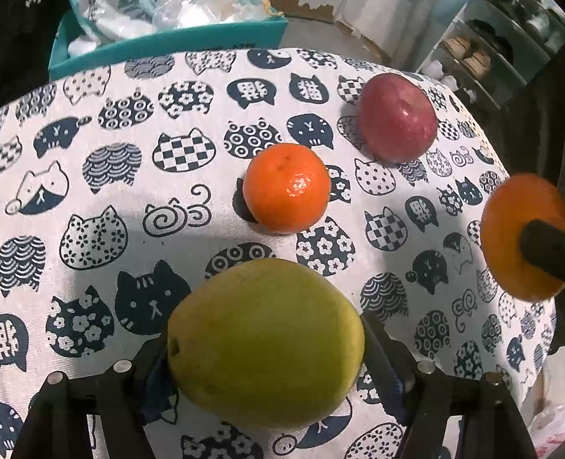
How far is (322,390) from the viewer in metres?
0.067

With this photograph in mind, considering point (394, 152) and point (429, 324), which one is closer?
point (429, 324)

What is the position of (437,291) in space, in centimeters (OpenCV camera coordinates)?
(12.0, 4.6, 16.9)

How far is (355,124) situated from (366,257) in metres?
0.122

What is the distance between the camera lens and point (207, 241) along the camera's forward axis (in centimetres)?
13.6

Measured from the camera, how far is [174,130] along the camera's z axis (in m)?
0.154

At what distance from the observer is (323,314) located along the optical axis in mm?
77

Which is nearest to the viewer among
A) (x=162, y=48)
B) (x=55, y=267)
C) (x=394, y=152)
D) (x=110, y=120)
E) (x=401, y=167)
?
(x=55, y=267)

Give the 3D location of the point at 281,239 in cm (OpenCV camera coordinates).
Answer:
(-0.1, 0.6, 15.1)

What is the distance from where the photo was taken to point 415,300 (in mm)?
161

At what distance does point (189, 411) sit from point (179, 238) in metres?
0.091

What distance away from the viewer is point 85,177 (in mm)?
122

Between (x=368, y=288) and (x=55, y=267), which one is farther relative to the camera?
(x=368, y=288)

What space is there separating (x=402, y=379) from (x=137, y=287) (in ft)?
0.402

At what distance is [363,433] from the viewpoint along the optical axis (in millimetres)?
108

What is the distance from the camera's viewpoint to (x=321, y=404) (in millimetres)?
67

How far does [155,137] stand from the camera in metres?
0.147

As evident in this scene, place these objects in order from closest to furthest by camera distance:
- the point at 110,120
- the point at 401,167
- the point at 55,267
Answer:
the point at 55,267 → the point at 110,120 → the point at 401,167

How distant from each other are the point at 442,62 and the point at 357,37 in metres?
0.791

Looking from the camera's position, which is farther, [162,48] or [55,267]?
[162,48]

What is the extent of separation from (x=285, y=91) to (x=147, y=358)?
0.203 metres

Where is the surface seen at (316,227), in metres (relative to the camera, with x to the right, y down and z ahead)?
(0.022, -0.002, 0.163)

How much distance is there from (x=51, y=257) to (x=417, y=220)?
256 millimetres
